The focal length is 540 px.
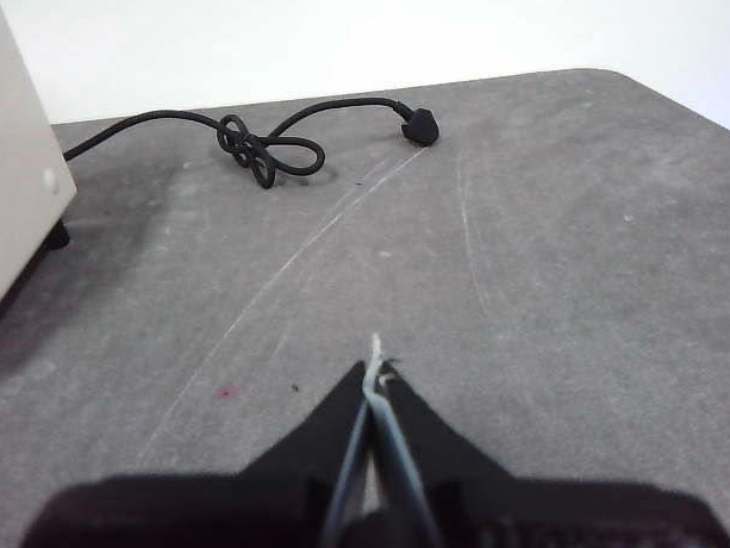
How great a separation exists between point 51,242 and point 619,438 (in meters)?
0.408

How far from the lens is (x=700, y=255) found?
349mm

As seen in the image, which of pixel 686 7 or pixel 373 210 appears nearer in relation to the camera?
pixel 373 210

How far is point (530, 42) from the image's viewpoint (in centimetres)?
67.8

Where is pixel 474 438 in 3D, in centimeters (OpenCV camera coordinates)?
(5.1, 7.6, 24.8)

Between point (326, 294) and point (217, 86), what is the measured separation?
447 mm

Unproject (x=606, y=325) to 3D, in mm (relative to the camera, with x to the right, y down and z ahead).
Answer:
(136, 29, 302)

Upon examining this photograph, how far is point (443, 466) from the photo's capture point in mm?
82

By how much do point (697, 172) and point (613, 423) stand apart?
0.975 ft

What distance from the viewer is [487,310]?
0.321 meters

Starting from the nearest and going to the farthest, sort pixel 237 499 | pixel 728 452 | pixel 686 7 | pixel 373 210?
pixel 237 499 → pixel 728 452 → pixel 373 210 → pixel 686 7

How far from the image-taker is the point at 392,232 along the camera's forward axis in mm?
404

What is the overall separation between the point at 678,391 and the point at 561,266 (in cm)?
11.2

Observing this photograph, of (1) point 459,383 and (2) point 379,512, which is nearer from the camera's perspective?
(2) point 379,512

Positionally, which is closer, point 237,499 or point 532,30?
point 237,499

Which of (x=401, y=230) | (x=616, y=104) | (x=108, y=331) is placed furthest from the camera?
(x=616, y=104)

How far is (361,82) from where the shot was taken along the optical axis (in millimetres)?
693

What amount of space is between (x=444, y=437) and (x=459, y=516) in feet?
0.107

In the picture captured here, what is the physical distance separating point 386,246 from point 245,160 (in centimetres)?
20.3

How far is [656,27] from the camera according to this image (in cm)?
67.7

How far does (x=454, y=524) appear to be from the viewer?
0.061m

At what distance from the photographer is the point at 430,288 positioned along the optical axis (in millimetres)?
344

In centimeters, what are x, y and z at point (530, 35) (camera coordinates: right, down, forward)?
(20.8, -30.1, 67.3)
